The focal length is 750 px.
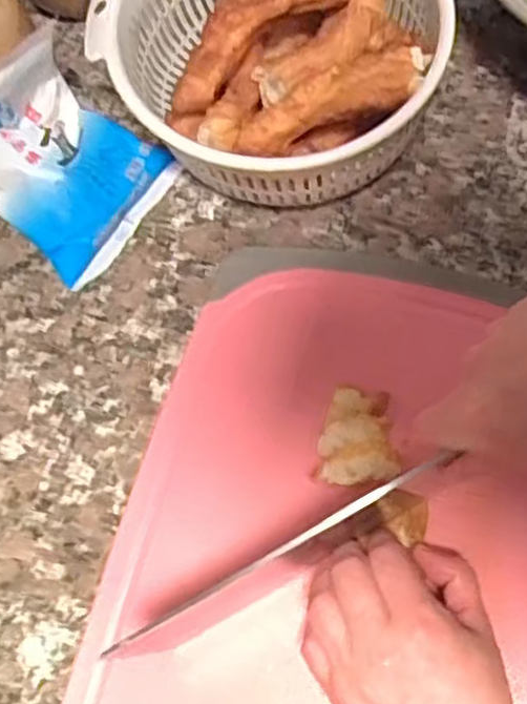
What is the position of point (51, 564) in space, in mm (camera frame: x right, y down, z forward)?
(-123, 127, 456)

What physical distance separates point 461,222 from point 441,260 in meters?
0.03

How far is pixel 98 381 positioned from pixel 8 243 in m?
0.12

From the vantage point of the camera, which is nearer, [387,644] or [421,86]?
[387,644]

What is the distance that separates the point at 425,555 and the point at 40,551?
232 mm

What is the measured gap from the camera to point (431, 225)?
50.1 centimetres

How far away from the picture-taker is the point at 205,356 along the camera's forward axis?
0.48m

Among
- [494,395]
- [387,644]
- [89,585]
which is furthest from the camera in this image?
[89,585]

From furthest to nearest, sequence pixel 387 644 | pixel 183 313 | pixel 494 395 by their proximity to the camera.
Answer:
pixel 183 313 → pixel 387 644 → pixel 494 395

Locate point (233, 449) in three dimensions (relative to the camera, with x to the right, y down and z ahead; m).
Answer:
(-0.017, 0.059, 0.455)

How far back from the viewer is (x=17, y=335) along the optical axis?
0.52 metres

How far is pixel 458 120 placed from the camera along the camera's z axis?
529 mm

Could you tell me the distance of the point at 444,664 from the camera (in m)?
0.32

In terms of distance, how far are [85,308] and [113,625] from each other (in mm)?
206

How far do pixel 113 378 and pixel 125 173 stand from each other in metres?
0.14

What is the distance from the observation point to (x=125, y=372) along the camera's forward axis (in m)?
0.49

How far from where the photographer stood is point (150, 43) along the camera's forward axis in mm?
546

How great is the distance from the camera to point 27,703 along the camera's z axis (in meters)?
0.43

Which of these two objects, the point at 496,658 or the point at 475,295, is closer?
the point at 496,658

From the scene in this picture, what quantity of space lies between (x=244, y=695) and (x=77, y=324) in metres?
0.26

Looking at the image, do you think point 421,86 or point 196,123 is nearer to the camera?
point 421,86

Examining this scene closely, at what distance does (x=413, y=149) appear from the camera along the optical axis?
1.733 feet

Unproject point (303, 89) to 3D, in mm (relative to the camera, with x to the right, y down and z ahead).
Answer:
(26, -153, 459)
